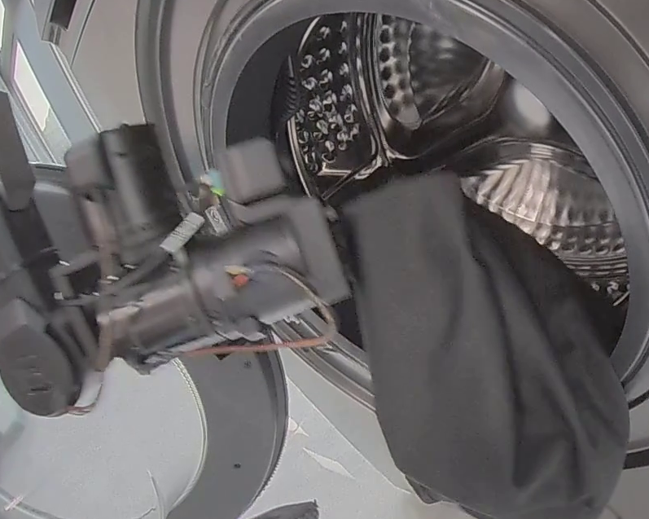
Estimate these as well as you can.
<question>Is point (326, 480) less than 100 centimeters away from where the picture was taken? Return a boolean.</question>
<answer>true</answer>
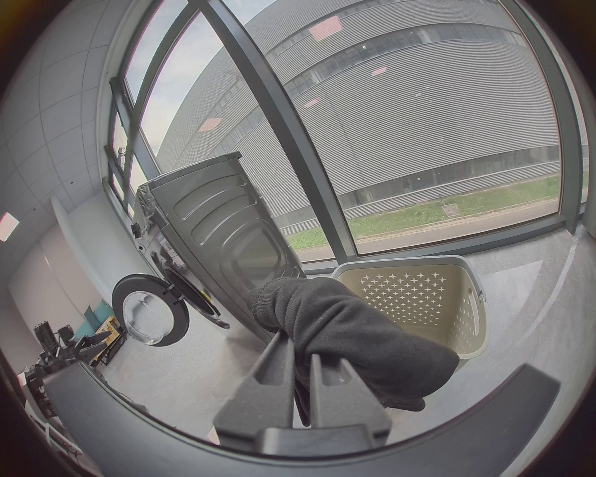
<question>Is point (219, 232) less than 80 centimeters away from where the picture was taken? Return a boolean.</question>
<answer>true</answer>
